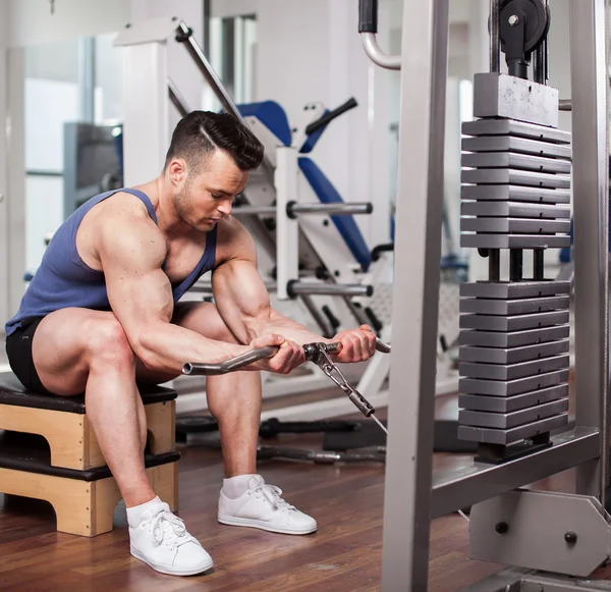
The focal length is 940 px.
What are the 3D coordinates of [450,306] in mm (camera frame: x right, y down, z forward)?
(755, 53, 4883)

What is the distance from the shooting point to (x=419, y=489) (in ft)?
4.85

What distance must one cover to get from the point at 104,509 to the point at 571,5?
1.63 m

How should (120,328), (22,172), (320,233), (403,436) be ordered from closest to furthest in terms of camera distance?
(403,436), (120,328), (320,233), (22,172)

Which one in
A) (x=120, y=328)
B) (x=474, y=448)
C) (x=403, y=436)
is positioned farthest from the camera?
(x=474, y=448)

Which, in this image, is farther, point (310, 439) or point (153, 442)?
point (310, 439)

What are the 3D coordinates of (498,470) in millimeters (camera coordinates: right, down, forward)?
(355, 320, 1725)

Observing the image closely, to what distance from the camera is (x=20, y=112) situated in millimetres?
6234

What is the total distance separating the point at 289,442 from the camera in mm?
3469

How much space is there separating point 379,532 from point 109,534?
2.20 feet

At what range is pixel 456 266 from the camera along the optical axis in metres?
7.51

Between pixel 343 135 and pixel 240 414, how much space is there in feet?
10.2

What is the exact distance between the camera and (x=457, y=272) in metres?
8.66

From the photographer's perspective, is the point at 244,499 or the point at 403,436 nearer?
the point at 403,436

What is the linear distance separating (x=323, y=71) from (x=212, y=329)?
10.1 feet

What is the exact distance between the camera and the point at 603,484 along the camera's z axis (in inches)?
83.4

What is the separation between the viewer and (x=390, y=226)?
572cm

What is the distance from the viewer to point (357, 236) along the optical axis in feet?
14.3

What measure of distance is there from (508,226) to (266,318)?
90 centimetres

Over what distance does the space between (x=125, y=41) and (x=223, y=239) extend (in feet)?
3.95

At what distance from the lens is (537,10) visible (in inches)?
73.5

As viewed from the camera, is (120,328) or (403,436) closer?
(403,436)

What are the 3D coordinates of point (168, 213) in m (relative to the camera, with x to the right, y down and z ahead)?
(-0.34, -0.21, 2.34)
